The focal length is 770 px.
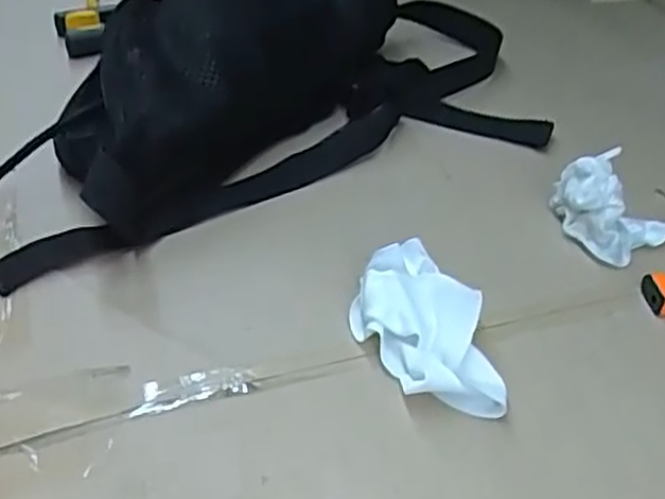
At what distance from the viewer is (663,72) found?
0.578 m

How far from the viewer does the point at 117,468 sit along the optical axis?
12.08 inches

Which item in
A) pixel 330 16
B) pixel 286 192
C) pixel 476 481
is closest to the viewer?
pixel 476 481

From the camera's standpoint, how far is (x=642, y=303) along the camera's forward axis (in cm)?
39.0

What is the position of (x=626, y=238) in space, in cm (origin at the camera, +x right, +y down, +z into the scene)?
(15.8, -0.6, 41.6)

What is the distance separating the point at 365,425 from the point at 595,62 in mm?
384

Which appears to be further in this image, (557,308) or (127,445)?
(557,308)

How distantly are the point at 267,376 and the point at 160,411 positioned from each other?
4.8 cm

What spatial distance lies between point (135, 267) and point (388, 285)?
133mm

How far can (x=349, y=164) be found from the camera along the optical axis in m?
0.470

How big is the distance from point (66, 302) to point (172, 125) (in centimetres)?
10.6

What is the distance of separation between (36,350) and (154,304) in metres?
0.057

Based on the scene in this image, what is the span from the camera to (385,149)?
489 mm

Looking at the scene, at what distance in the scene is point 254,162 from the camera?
465 millimetres

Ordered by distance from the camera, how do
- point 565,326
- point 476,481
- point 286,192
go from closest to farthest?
point 476,481, point 565,326, point 286,192

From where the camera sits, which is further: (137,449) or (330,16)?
(330,16)

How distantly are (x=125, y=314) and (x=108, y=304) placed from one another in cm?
1.1

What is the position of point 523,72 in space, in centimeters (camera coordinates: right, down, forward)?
(14.3, -13.2, 57.8)

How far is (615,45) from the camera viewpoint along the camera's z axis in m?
0.603

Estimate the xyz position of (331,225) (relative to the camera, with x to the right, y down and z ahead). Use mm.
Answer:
(-1, -13, 429)

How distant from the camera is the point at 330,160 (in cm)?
46.7

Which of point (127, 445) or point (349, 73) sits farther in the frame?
point (349, 73)

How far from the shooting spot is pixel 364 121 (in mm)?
474
